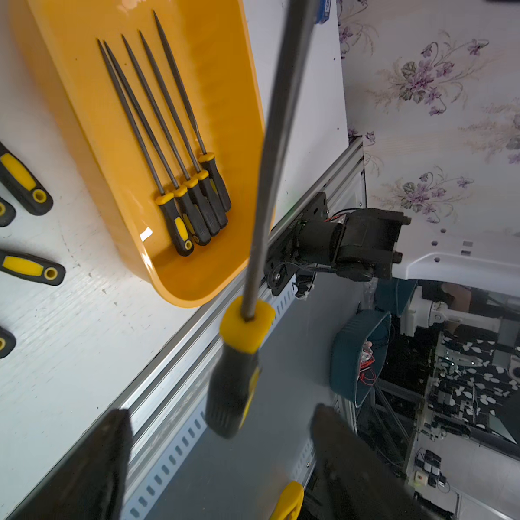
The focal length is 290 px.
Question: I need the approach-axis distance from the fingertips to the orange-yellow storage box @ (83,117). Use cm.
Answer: 11.0 centimetres

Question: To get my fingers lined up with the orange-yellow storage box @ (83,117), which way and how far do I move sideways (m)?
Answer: 0.076 metres to the left

